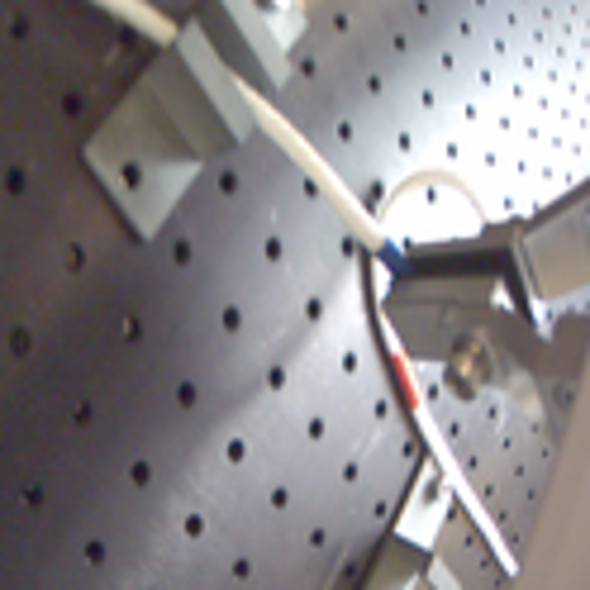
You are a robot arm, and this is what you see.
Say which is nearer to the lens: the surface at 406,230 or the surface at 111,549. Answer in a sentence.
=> The surface at 111,549 is closer to the camera.
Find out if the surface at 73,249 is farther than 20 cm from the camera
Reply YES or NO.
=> NO
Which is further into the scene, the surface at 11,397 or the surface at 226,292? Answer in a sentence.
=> The surface at 226,292 is the farther one.
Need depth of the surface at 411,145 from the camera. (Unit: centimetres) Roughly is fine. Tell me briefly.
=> Looks like 22 cm.
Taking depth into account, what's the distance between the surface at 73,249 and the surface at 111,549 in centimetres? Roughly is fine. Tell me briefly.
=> Somewhere around 7 cm.
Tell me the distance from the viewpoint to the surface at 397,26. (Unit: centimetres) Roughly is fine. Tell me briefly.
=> Maybe 21 cm.
